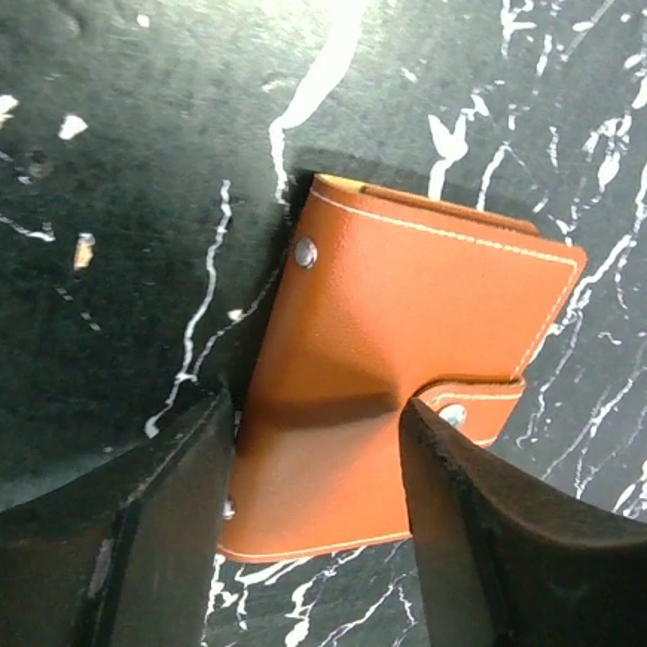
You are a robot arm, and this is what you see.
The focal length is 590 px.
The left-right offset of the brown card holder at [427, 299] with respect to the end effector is 0.027 m to the right.
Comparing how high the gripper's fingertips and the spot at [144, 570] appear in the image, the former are higher.
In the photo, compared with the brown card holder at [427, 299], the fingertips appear lower.
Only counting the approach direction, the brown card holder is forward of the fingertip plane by 0.012 m.
